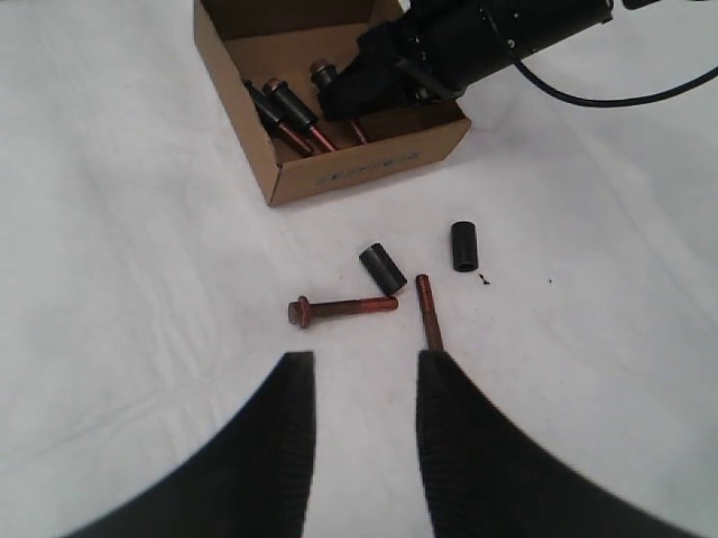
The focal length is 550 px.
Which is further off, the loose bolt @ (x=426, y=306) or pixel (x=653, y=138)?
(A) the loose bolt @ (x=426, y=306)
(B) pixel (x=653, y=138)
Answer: B
